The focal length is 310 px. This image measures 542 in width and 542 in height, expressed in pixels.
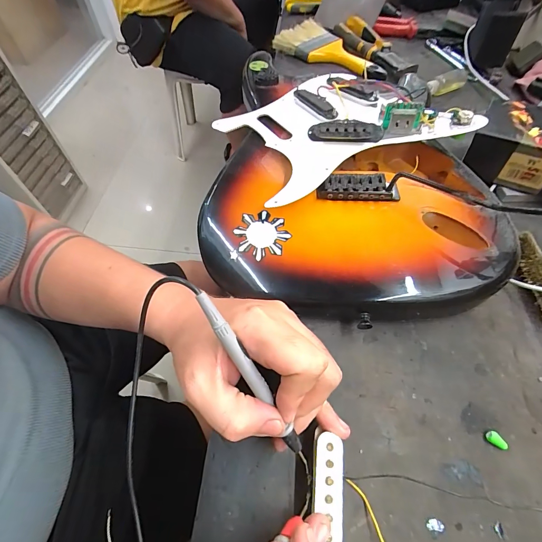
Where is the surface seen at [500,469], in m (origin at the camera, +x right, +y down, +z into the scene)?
(0.172, 0.148, 0.232)

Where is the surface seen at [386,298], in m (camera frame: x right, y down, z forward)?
(0.100, 0.024, 0.270)

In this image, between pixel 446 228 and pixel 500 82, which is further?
pixel 500 82

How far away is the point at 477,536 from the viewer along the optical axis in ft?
0.694

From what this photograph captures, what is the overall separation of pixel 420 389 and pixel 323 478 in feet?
0.373

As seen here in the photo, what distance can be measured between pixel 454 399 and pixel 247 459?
17.6 cm

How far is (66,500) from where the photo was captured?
0.354 meters

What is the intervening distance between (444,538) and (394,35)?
2.732 feet

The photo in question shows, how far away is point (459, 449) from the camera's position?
24.0 cm

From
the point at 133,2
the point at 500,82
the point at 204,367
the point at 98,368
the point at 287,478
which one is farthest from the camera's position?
the point at 133,2

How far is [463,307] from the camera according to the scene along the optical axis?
280mm

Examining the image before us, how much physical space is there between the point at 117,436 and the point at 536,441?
454mm

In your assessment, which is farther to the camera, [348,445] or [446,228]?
[446,228]

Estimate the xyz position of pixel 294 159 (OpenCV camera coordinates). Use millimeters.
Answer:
(28, -133, 371)

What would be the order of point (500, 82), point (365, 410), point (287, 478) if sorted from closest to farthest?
point (287, 478) < point (365, 410) < point (500, 82)

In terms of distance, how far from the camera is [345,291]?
10.63 inches

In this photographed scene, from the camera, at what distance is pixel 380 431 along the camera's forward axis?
24.7cm

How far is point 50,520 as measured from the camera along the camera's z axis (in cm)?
31.8

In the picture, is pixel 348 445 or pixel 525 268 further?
pixel 525 268

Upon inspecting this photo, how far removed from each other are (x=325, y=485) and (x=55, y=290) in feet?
0.964

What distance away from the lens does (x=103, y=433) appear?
0.408 meters

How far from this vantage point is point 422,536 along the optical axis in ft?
0.694

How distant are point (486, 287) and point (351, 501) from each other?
20.6cm
